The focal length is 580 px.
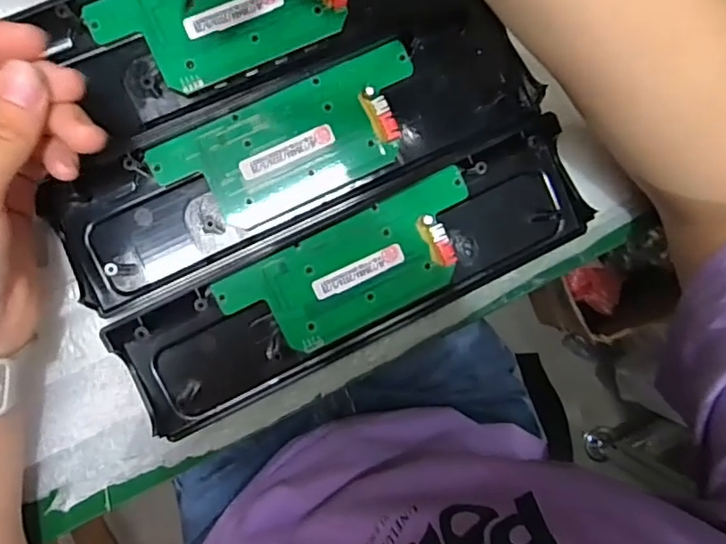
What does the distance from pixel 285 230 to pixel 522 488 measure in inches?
7.04

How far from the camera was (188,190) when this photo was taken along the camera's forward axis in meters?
0.29

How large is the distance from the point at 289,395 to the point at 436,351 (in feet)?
0.66

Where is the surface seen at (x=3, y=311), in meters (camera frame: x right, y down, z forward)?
(-0.137, 0.015, 0.216)

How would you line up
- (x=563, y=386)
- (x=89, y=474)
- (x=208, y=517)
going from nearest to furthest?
1. (x=89, y=474)
2. (x=208, y=517)
3. (x=563, y=386)

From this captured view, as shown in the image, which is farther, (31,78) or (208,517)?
(208,517)

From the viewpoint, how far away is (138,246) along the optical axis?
11.25 inches

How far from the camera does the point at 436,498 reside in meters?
0.31

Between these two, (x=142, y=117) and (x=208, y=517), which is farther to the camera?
(x=208, y=517)

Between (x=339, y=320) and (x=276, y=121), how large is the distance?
0.10 meters

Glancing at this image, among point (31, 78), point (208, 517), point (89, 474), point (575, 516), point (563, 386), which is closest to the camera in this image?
point (31, 78)

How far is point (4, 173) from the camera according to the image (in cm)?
20.0

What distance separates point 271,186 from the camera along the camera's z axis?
287mm

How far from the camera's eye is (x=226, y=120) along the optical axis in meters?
0.28

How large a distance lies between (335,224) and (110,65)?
13.4 cm

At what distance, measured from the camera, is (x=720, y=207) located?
0.26m

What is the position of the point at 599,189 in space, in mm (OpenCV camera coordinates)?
(132, -46, 325)

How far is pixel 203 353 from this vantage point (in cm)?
29.4

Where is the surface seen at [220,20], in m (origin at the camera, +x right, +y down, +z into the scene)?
(-0.069, -0.122, 0.280)

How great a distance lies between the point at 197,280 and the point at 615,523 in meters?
0.22

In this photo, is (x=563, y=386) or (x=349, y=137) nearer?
(x=349, y=137)

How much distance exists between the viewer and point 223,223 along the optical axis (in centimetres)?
28.7
